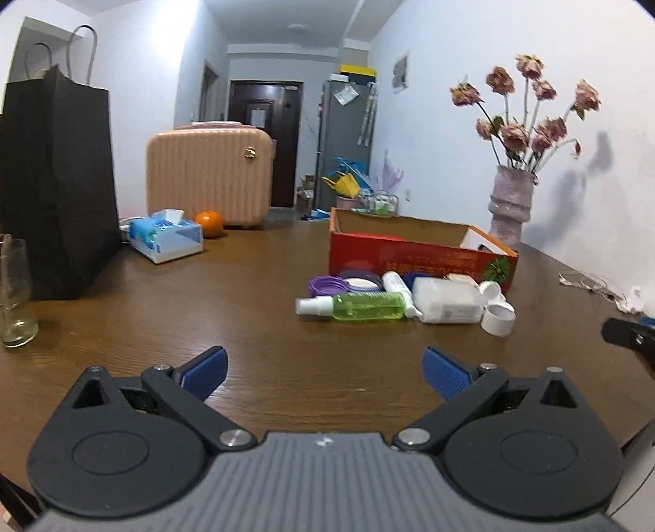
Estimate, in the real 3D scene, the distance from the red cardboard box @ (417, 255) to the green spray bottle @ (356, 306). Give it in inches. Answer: The distance is about 6.5 inches.
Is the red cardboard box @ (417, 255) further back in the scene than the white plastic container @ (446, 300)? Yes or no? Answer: yes
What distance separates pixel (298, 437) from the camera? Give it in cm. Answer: 5.9 centimetres from the camera.
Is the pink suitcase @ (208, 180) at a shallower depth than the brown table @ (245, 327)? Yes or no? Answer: no
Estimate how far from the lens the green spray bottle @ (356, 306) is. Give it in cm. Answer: About 34.3 centimetres.
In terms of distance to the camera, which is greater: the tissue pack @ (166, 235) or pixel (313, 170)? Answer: Pixel (313, 170) is further.
